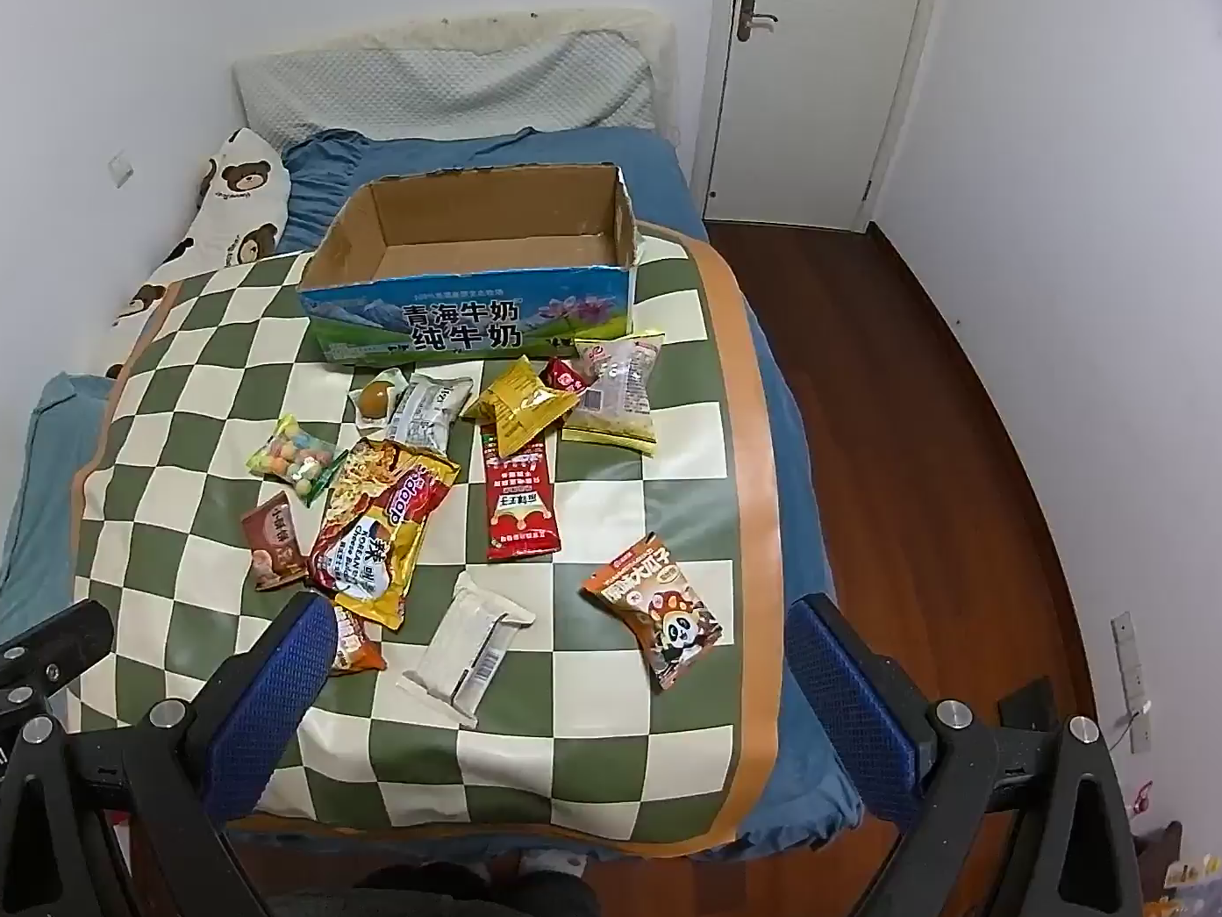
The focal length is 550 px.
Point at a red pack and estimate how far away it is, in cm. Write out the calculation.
Position in the image: (521, 520)
Opposite edges: (486, 493), (552, 490)
Size in the image = sqrt((552 - 486)^2 + (493 - 490)^2) = 66 px
Actual size: about 5.9 cm
Distance = focal length * actual size / size in the image = 550 * 5.9 / 66 = 49.2 cm
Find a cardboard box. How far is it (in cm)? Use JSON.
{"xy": [410, 235], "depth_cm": 68.1}
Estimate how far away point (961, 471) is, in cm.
140.2
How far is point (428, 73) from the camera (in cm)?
145.8
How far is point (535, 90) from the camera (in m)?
1.536
